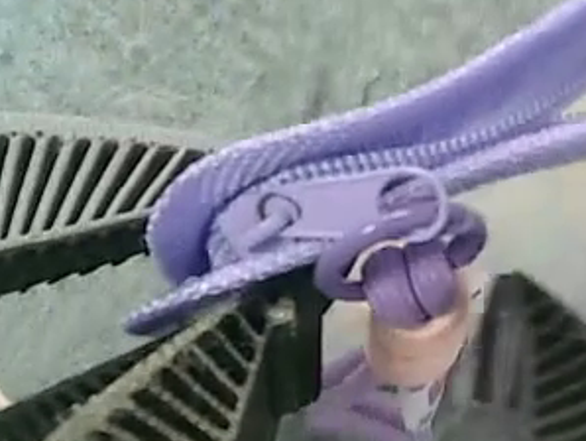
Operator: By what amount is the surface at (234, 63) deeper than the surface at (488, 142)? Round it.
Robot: Something like 9 inches.
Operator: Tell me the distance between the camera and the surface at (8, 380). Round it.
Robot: I'd estimate 13 inches.
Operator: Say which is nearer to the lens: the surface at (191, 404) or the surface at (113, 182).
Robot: Pretty sure it's the surface at (191, 404).
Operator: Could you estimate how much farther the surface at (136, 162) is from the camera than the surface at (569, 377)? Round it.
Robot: The surface at (136, 162) is 1 inch farther back.
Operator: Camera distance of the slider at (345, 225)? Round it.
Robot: That's 5 inches.
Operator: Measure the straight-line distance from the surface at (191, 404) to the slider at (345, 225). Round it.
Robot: Roughly 1 inch.
